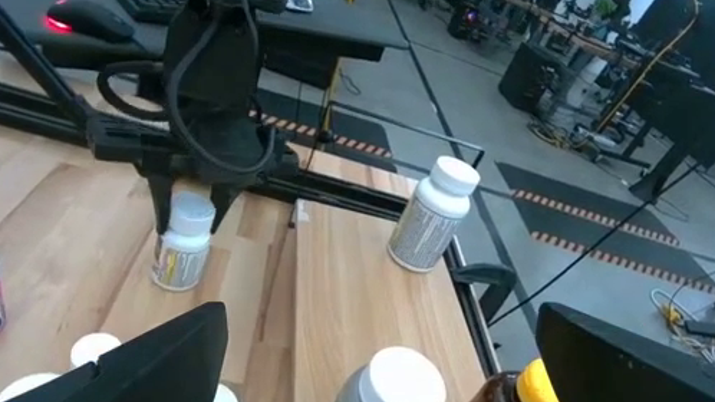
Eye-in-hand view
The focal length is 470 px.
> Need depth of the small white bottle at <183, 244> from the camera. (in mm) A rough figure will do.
449
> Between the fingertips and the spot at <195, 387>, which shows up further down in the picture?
the spot at <195, 387>
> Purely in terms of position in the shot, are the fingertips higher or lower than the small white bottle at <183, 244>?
lower
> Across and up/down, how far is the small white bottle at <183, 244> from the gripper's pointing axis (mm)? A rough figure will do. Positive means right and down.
(-166, 106)
